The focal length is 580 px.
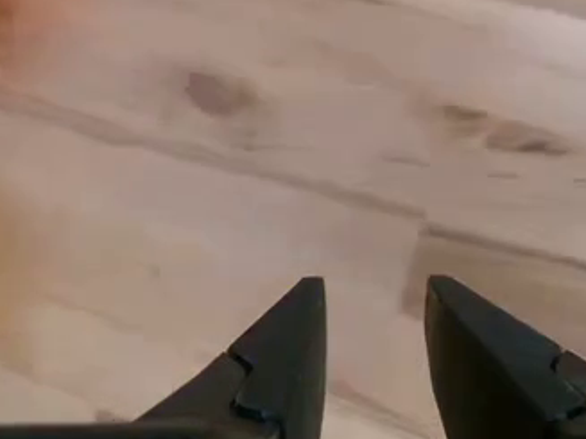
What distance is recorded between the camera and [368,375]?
0.25 m

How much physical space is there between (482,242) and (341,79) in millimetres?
88

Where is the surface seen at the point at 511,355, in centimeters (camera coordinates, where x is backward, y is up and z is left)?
(-7.1, -1.7, -2.7)

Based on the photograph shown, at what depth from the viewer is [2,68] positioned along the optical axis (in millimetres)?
279

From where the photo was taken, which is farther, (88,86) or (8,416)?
(8,416)

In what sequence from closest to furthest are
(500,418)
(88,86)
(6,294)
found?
(500,418), (88,86), (6,294)

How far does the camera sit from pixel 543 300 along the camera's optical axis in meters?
0.23

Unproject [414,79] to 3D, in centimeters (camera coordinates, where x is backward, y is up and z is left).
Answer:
(-23.1, 5.7, -5.0)

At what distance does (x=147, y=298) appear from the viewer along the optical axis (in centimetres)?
27.0

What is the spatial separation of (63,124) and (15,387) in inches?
5.14

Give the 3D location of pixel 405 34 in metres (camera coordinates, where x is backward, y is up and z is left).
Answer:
(-0.230, 0.075, -0.046)

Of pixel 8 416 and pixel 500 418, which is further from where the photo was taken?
pixel 8 416

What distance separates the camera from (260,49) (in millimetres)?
246

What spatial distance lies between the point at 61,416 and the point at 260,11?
0.691 feet

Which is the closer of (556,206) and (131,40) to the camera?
(556,206)

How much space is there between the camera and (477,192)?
0.23 meters

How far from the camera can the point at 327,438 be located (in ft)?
0.83

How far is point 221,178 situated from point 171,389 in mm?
100

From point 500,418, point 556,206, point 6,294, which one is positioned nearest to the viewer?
point 500,418

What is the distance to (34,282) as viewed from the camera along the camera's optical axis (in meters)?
0.28

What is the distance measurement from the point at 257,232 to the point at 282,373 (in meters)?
0.19

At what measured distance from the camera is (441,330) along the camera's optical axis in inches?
3.63

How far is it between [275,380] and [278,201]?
185 millimetres
